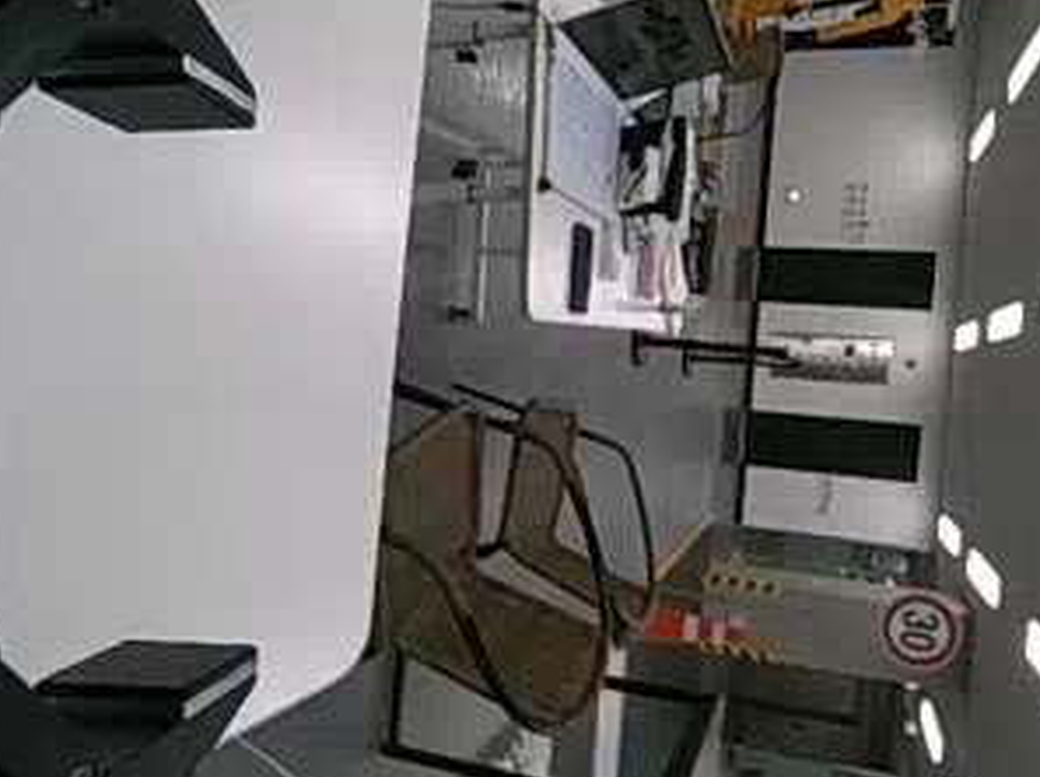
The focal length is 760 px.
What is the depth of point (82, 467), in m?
0.36
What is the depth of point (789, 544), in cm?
1008.3
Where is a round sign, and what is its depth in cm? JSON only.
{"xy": [919, 624], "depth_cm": 436.4}
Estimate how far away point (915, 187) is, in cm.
937.6
